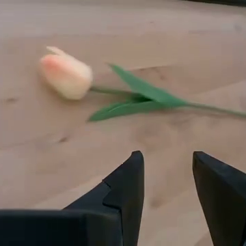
Looking down the gripper's axis, how far ahead of the tips is the cream tulip at [66, 73], in m?

About 0.095 m, forward only.

Identify whether the cream tulip at [66, 73] is left or right of the gripper in the image.

Easy: left.

